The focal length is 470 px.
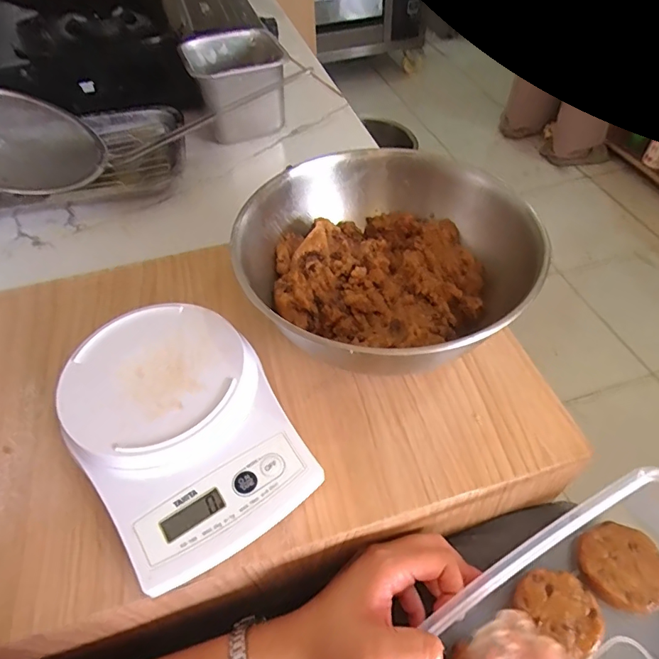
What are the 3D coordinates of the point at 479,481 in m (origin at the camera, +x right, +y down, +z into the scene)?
(0.099, 0.101, 0.311)

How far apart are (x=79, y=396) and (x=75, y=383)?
12 millimetres

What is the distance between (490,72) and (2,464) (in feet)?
7.035

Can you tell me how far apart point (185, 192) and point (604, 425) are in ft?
3.468

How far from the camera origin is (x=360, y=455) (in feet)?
1.079

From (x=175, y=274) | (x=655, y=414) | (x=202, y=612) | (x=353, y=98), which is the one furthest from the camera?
(x=353, y=98)

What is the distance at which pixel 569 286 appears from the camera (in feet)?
4.499

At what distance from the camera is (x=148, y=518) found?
28.2 cm

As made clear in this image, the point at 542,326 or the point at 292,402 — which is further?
the point at 542,326

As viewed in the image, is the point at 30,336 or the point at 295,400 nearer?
the point at 295,400

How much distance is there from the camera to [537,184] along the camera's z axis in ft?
5.226

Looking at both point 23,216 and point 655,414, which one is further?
point 655,414

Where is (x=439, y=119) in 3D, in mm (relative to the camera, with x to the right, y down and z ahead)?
(436, -828, 1856)

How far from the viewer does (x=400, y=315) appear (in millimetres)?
355

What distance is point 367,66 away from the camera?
198.5 cm

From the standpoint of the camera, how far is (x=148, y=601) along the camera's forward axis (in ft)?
0.913

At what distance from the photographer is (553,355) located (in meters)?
1.230

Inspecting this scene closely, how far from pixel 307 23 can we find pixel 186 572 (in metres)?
1.197

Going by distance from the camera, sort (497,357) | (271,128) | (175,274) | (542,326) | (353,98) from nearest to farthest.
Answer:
(497,357) < (175,274) < (271,128) < (542,326) < (353,98)

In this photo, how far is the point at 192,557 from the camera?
0.882ft

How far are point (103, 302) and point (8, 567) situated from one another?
211mm

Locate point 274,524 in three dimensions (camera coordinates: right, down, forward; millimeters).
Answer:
(-34, 120, 289)

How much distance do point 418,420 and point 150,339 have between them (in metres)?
0.201
